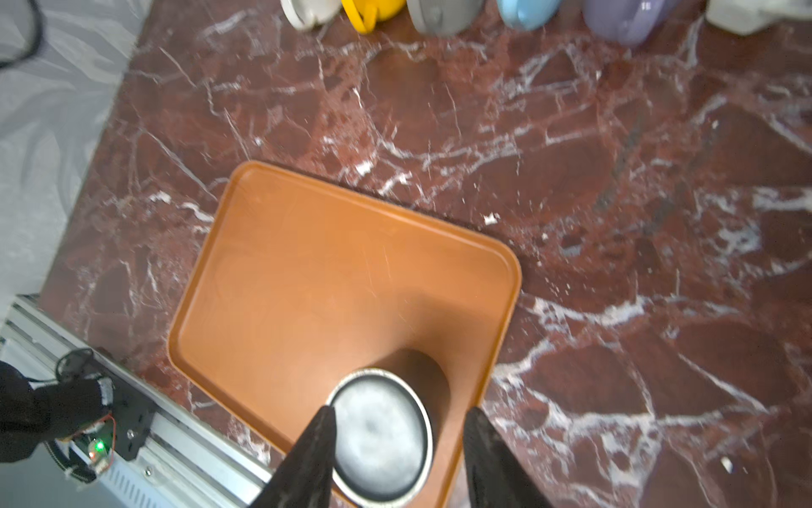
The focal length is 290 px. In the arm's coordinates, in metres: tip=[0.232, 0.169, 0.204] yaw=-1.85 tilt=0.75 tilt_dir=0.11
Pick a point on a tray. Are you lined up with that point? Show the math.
Tray: pixel (331, 279)
Where the gripper would land if it went straight down: (459, 355)
Error right in the picture ≈ -0.140 m
Error up in the picture ≈ 0.074 m
Picture right, in the arm's axes = (cos(yaw), sin(yaw)) = (cos(-1.85), sin(-1.85)) = (-0.276, -0.961)
Picture up, in the arm's axes = (-sin(yaw), cos(yaw)) = (0.961, -0.276)
Move = error right × picture right + error up × picture up = -0.140 × (-0.276, -0.961) + 0.074 × (0.961, -0.276) = (0.110, 0.114) m
Target = tip + move = (0.232, 0.169) + (0.110, 0.114) = (0.342, 0.283) m
Length of the move = √(0.110² + 0.114²) = 0.158 m
Lined up (within 0.02 m)? 0.158 ≥ 0.02, so no
